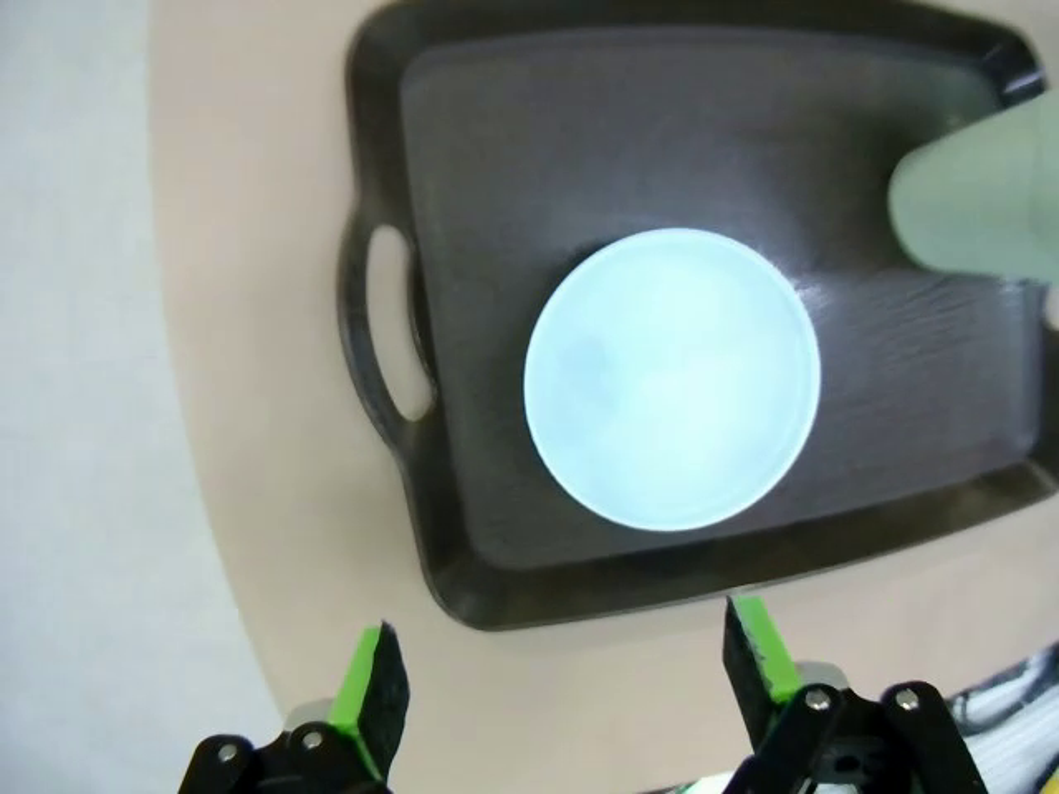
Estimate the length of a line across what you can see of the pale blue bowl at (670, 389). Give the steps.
Actual size ≈ 13.6 cm
Opposite edges: (672, 229), (672, 530)
Size in the image = 530 − 229 = 301 px
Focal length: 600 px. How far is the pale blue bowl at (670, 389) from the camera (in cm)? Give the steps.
Distance from the camera = focal length × actual size ÷ size in the image = 600 × 13.6 ÷ 301 = 27.1 cm
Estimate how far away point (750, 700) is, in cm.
10.5
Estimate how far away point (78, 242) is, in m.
0.234
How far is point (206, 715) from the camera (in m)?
0.311
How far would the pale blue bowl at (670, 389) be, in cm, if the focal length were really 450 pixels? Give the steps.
Distance from the camera = focal length × actual size ÷ size in the image = 450 × 13.6 ÷ 301 = 20.3 cm
